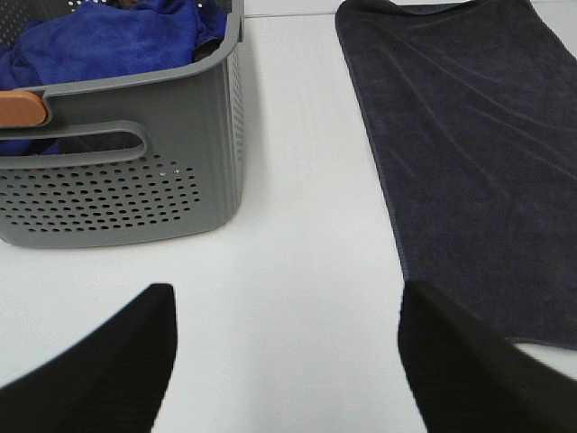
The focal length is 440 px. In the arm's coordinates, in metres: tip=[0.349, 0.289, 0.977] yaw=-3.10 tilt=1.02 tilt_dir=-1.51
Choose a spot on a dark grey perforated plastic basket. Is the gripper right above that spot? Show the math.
Dark grey perforated plastic basket: pixel (175, 185)
Spot straight below the gripper: below the image
Gap right in the image ≈ -0.091 m
Gap up in the image ≈ 0.180 m
Image right, in the arm's axes = (cos(yaw), sin(yaw)) = (cos(-3.10), sin(-3.10)) = (-0.999, -0.042)
Image up, in the arm's axes = (-sin(yaw), cos(yaw)) = (0.042, -0.999)
Move = gap right × image right + gap up × image up = -0.091 × (-0.999, -0.042) + 0.180 × (0.042, -0.999) = (0.098, -0.176) m
New position = tip + move = (0.349, 0.289) + (0.098, -0.176) = (0.447, 0.113) m
Length of the move = √(0.098² + (-0.176)²) = 0.201 m
Lined up (within 0.02 m)? 0.201 ≥ 0.02, so no
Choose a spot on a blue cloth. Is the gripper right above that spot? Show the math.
Blue cloth: pixel (101, 41)
Spot straight below the gripper: below the image
Gap right in the image ≈ -0.188 m
Gap up in the image ≈ 0.354 m
Image right, in the arm's axes = (cos(yaw), sin(yaw)) = (cos(-3.10), sin(-3.10)) = (-0.999, -0.042)
Image up, in the arm's axes = (-sin(yaw), cos(yaw)) = (0.042, -0.999)
Move = gap right × image right + gap up × image up = -0.188 × (-0.999, -0.042) + 0.354 × (0.042, -0.999) = (0.203, -0.346) m
New position = tip + move = (0.349, 0.289) + (0.203, -0.346) = (0.552, -0.057) m
Length of the move = √(0.203² + (-0.346)²) = 0.401 m
Lined up (within 0.02 m)? 0.401 ≥ 0.02, so no
